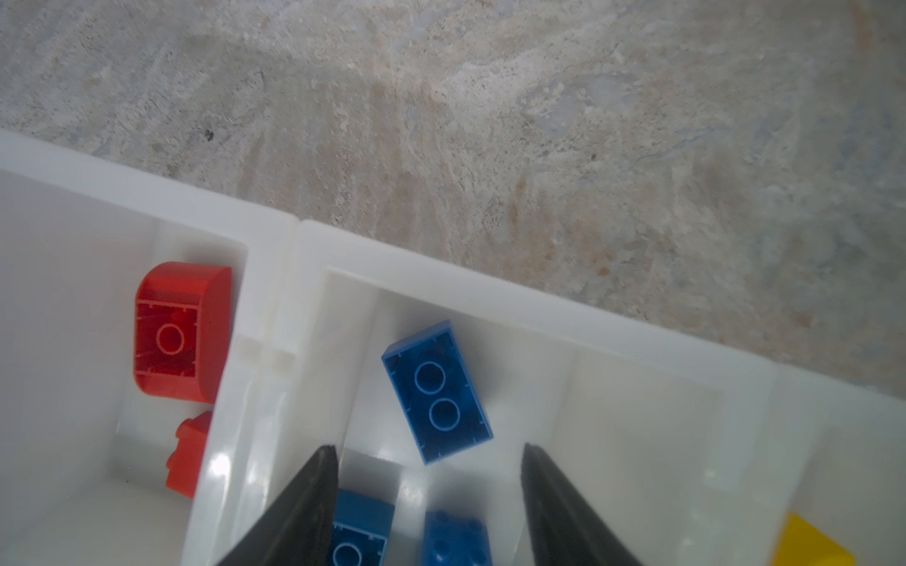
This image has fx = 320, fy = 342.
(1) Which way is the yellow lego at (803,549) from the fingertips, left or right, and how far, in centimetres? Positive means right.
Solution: 14.9
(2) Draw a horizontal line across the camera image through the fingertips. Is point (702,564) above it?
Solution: no
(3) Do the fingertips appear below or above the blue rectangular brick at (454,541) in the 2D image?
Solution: above
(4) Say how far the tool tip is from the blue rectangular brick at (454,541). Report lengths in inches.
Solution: 3.0
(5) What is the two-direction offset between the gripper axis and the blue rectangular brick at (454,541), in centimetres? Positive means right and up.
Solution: (1.2, -7.3)
